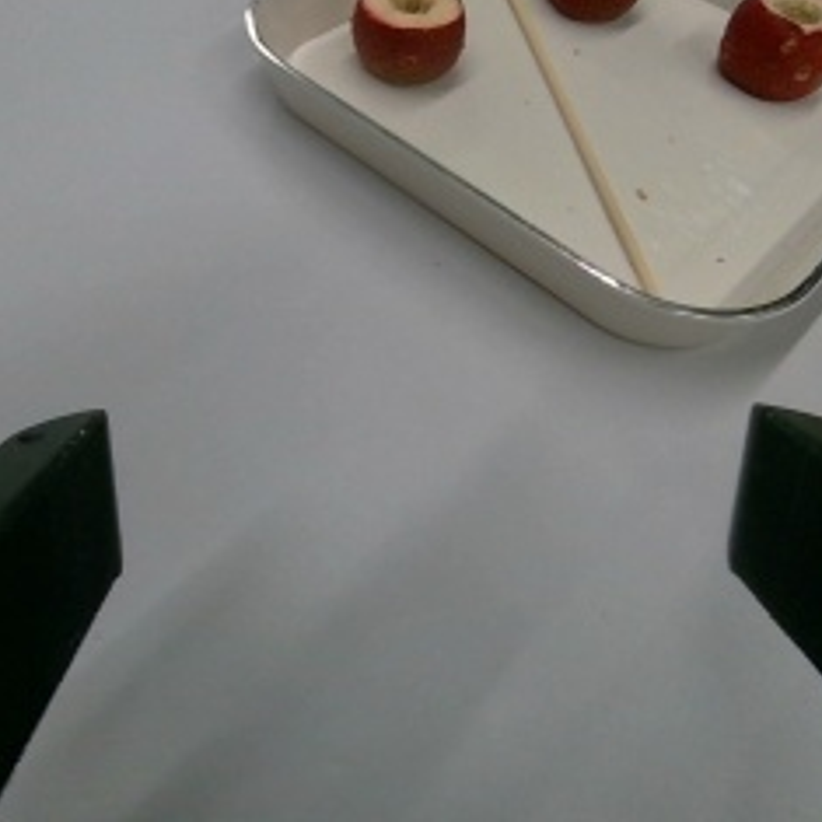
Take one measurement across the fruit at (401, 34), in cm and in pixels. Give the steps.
Physical span ≈ 2.7 cm
Edge pixels: (355, 34), (463, 34)
Apparent span = 463 - 355 = 108 px
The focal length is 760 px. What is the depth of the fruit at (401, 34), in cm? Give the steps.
Distance = focal length · physical span / apparent span = 760 · 2.7 / 108 = 19.0 cm
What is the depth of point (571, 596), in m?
0.127
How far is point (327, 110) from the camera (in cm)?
17.6
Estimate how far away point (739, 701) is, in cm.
11.9
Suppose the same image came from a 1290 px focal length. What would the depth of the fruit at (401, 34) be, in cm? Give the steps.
Distance = focal length · physical span / apparent span = 1290 · 2.7 / 108 = 32.3 cm
